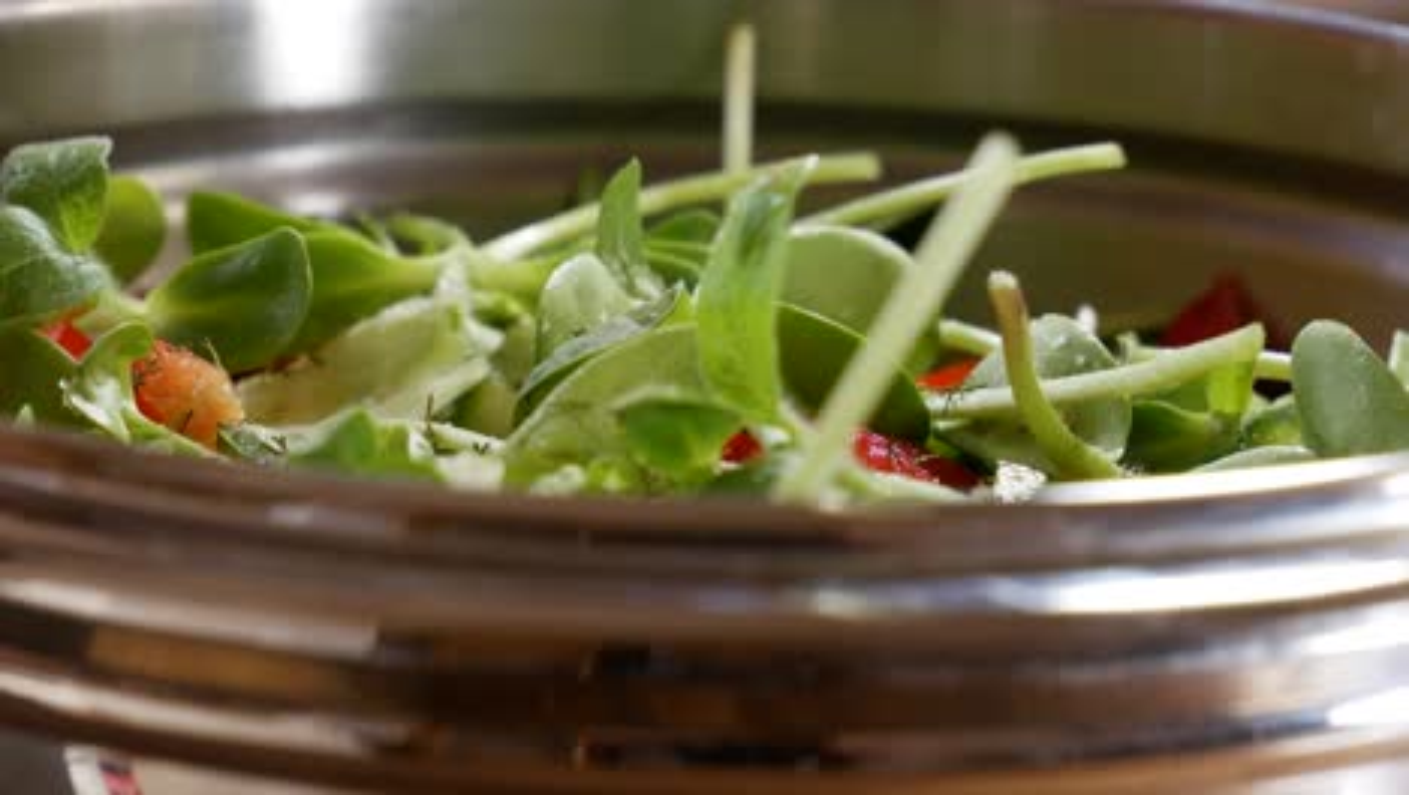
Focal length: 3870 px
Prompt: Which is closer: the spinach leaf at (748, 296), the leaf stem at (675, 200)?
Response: spinach leaf

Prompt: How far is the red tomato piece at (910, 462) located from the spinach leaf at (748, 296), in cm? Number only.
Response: 5.5

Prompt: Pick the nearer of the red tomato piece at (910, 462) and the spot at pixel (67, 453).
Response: spot at pixel (67, 453)

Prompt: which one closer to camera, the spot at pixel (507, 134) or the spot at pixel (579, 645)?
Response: spot at pixel (579, 645)

